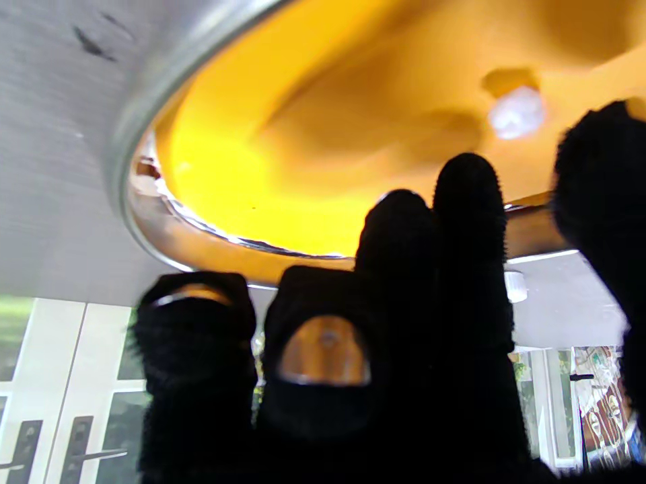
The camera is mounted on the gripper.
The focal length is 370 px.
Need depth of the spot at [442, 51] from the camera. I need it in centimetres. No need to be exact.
8 centimetres
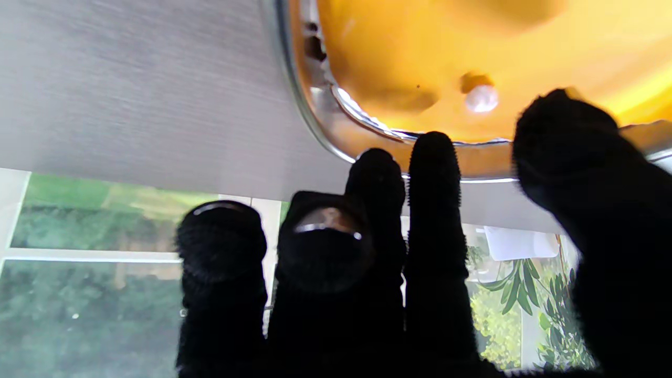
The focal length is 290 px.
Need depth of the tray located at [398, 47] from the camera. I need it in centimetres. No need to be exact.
8 centimetres
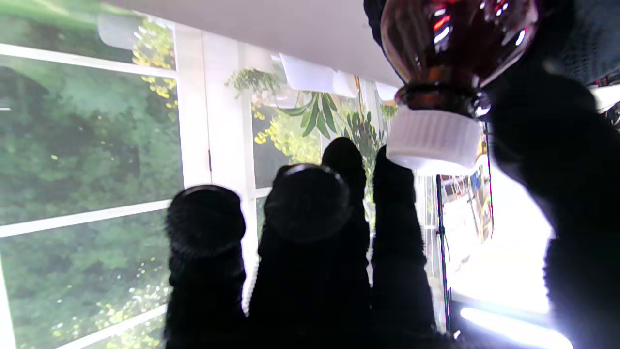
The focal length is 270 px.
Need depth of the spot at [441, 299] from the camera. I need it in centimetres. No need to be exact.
129 centimetres
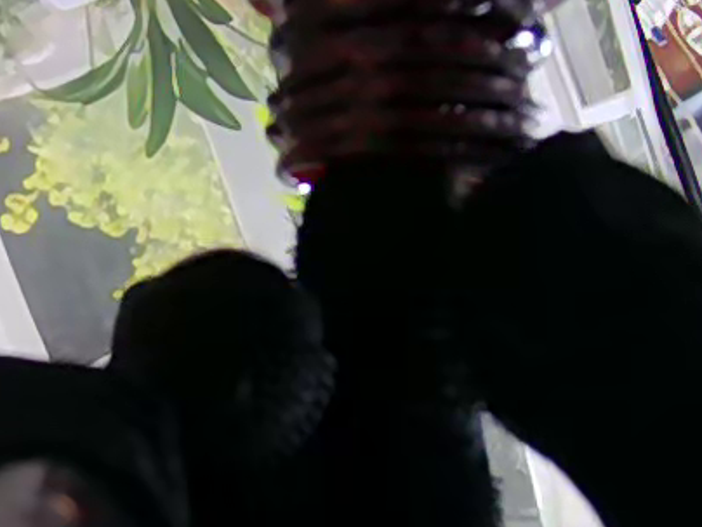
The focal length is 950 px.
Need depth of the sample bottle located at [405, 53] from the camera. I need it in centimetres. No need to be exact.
10 centimetres
